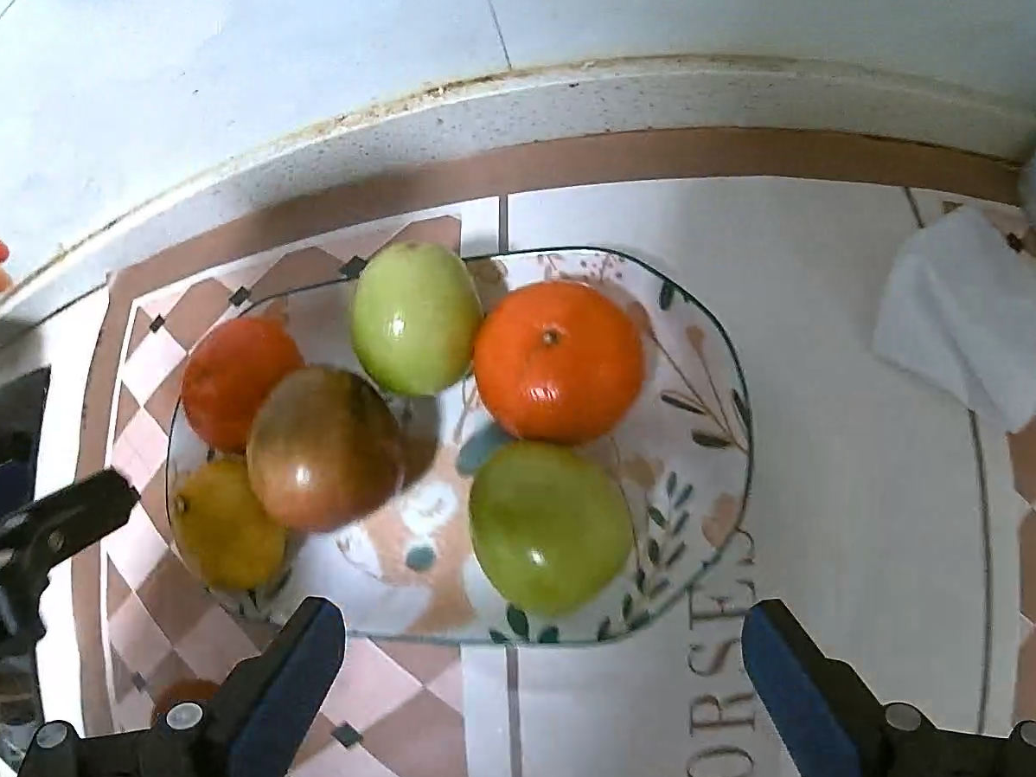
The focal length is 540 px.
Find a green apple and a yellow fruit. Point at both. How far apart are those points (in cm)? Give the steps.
Green apple: at (546, 515), depth ~ 16.7 cm
Yellow fruit: at (230, 542), depth ~ 18.7 cm
Gap across the image ~ 12.7 cm
Depth gap = 18.7 - 16.7 = 2.0 cm
Total distance = sqrt(gap across the image**2 + depth gap**2) = sqrt(12.7**2 + 2.0**2) = 12.9 cm
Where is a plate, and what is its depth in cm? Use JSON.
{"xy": [403, 573], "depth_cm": 22.1}
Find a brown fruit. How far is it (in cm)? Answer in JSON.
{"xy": [326, 452], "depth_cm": 17.9}
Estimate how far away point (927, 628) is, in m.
0.18
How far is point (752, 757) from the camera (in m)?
0.19
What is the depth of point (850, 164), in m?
0.23
